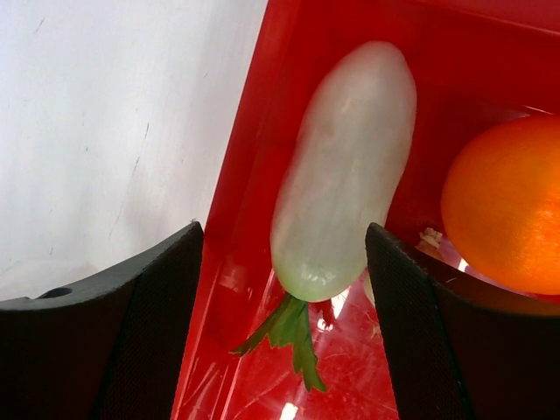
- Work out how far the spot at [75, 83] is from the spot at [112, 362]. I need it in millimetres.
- Roughly 245 mm.
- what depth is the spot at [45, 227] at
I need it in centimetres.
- Roughly 27.6 cm.
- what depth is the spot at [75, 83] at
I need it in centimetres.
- Roughly 24.8 cm.
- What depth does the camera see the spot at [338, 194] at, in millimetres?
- Roughly 162 mm.
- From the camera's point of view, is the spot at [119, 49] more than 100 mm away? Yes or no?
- Yes.
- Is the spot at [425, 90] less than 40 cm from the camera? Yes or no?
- Yes.
